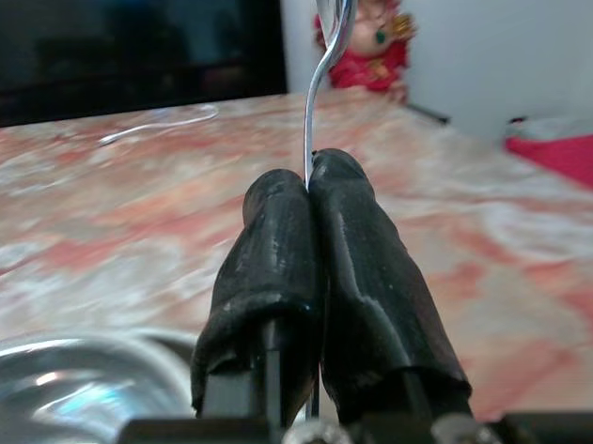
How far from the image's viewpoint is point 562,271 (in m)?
0.27

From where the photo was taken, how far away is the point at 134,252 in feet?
1.07

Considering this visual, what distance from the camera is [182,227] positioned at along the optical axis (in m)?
0.36

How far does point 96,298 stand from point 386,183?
298 mm

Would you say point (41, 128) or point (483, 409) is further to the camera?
point (41, 128)

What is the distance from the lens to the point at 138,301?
26.5 centimetres

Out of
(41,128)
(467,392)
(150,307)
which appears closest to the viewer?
(467,392)

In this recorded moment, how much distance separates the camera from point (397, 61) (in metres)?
1.10

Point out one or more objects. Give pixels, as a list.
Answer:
- spoon [327, 56]

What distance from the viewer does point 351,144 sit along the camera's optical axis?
0.54 m

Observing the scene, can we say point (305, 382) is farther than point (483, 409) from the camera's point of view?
No

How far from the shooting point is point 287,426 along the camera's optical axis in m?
0.07

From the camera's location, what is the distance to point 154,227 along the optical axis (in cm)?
36.5

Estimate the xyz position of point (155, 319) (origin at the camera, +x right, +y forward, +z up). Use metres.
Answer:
(-0.092, 0.246, -0.064)

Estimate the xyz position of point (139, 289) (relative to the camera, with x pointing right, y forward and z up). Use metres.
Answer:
(-0.116, 0.278, -0.050)

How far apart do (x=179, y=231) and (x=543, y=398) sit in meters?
0.30

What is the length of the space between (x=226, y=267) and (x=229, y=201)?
334 mm

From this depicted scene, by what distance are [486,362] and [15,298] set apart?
1.041 feet
